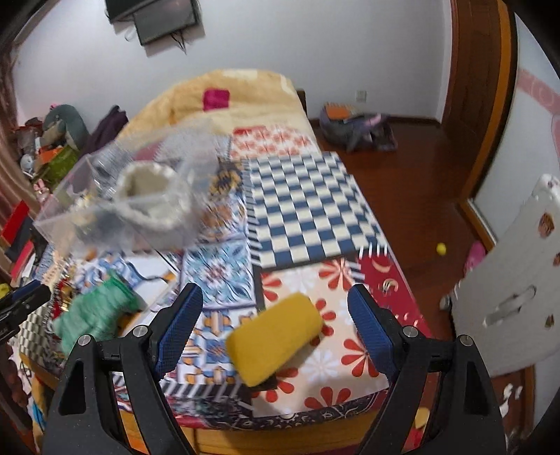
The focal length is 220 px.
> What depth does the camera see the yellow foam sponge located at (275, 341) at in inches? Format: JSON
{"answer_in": 4.6}
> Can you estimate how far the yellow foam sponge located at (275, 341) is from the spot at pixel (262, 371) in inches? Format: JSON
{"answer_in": 0.8}
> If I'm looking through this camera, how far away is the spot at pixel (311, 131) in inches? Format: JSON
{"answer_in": 20.8}
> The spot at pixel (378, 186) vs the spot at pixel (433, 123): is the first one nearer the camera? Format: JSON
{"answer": true}
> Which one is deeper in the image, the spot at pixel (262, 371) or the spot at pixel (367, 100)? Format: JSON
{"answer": "spot at pixel (367, 100)"}
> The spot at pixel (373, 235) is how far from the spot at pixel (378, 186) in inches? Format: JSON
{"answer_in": 38.2}
